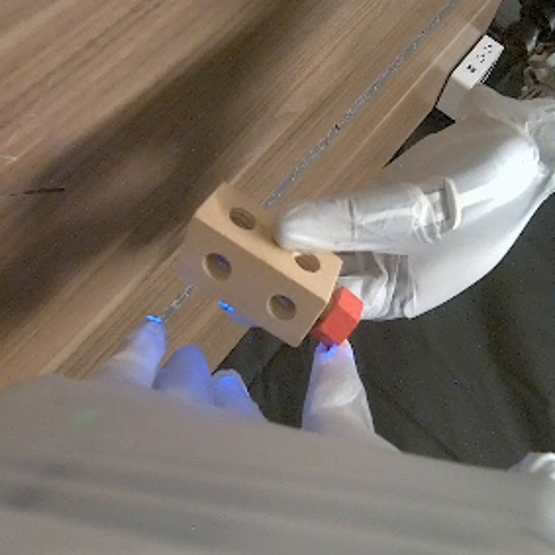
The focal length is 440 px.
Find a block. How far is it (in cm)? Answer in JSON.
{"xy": [259, 265], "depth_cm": 17.7}
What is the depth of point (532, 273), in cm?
80.1
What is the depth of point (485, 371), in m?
0.729
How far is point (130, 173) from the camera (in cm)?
24.6
